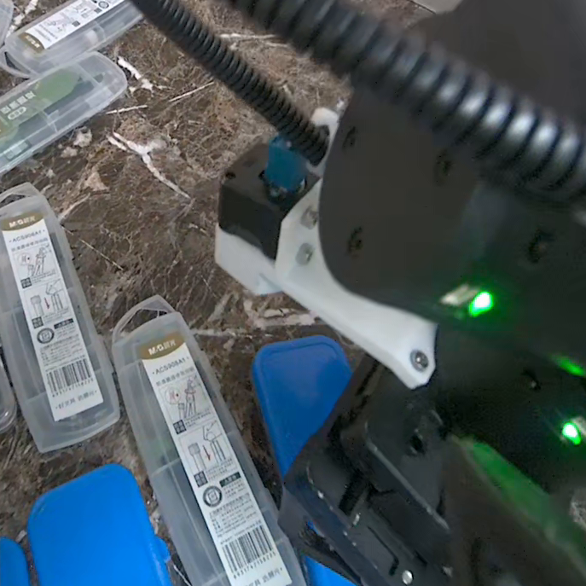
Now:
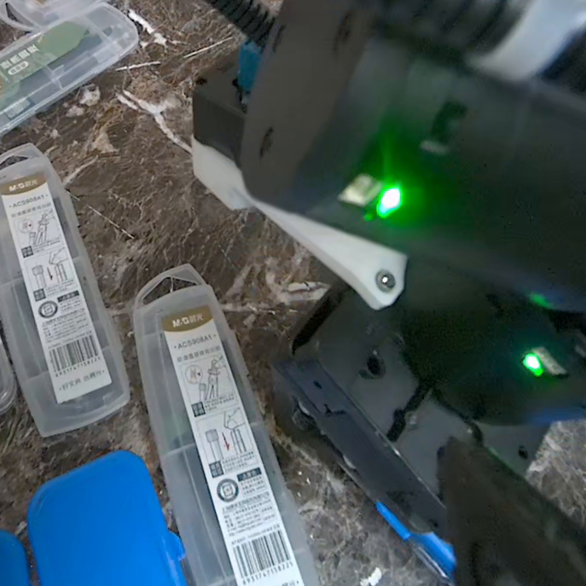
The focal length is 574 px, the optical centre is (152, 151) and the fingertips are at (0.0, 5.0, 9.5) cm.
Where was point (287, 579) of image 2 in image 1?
[272, 568]
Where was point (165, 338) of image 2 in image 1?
[143, 366]
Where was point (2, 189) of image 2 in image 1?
[2, 225]
